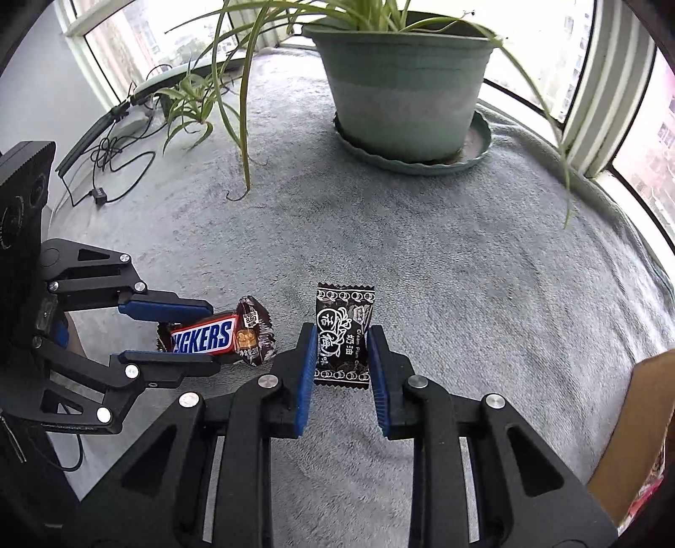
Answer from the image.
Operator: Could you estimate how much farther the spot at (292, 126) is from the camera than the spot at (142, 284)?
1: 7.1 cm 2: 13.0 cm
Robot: 2: 13.0 cm
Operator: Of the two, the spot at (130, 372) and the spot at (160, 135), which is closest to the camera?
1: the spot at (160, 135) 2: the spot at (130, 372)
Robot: 2: the spot at (130, 372)
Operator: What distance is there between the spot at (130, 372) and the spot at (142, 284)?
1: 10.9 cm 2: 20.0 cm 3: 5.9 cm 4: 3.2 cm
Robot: 3: 5.9 cm
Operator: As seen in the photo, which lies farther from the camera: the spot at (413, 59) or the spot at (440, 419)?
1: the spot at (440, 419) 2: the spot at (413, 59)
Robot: 2: the spot at (413, 59)
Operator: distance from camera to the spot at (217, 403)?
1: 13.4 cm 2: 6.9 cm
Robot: 2: 6.9 cm
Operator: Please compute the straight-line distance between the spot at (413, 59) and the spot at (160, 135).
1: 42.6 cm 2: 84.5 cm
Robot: 1: 42.6 cm
